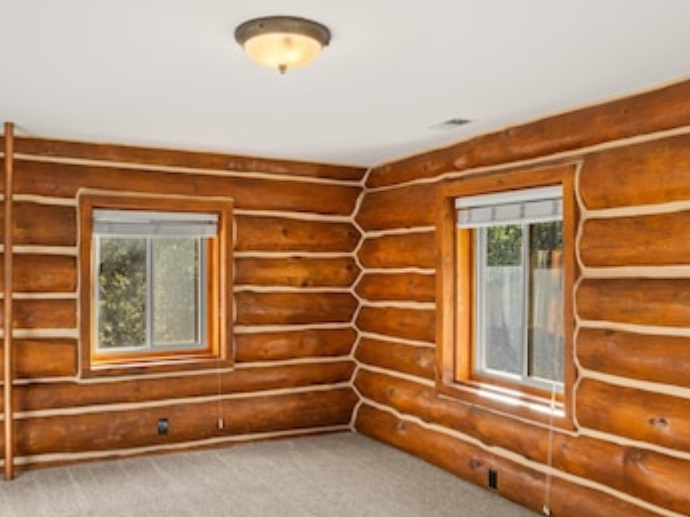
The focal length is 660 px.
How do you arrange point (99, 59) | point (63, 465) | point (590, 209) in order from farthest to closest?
point (63, 465)
point (590, 209)
point (99, 59)

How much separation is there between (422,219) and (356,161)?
0.90 meters

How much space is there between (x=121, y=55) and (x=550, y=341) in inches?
120

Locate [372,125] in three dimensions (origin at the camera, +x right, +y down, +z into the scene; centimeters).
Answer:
(17, -87, 438)

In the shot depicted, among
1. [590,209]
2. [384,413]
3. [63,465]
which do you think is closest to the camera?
[590,209]

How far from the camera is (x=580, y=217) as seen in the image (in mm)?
3904

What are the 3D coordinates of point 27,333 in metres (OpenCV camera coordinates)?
(-2.29, 0.54, 4.54)

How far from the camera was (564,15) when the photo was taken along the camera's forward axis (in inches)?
103

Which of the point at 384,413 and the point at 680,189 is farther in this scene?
the point at 384,413

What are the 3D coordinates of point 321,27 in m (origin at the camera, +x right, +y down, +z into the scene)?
(-0.10, -0.92, 2.64)

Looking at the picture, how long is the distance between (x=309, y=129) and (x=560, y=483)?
2.72 metres

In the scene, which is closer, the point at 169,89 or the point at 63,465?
the point at 169,89

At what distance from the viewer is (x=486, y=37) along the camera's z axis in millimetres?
2842

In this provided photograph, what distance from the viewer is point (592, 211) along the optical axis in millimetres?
3836

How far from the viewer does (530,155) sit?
14.0 feet

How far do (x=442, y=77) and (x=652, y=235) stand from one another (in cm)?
134

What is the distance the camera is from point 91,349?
15.7ft

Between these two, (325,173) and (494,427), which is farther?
(325,173)

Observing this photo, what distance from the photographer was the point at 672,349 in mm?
3403

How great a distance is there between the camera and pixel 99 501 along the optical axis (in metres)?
3.98

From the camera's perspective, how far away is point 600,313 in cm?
377

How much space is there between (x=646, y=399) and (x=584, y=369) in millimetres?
400

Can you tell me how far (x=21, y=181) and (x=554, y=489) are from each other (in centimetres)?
407
